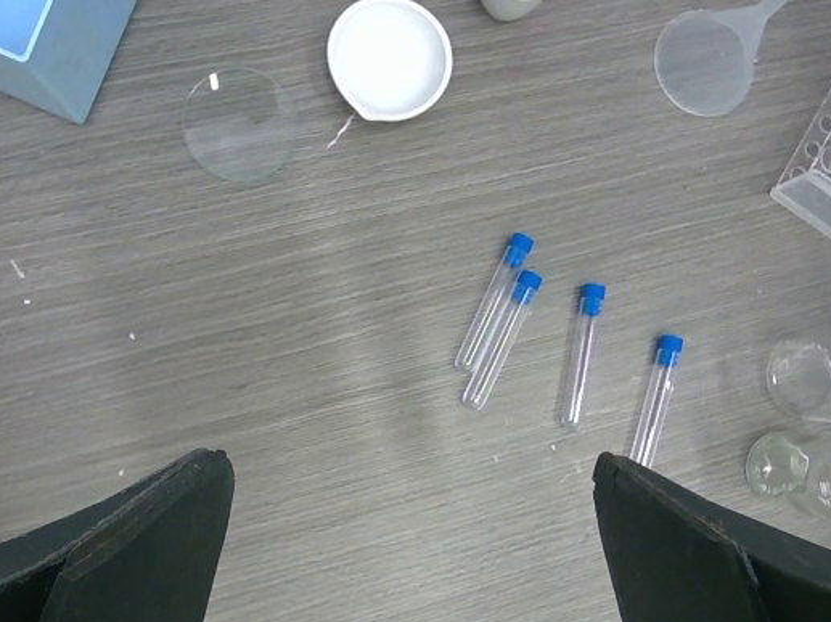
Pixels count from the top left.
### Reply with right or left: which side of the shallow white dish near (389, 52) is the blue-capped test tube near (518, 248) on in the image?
right

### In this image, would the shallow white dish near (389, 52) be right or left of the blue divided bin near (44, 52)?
right

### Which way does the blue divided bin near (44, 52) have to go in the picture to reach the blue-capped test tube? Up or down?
down

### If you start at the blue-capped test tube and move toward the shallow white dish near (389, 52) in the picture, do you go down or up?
up

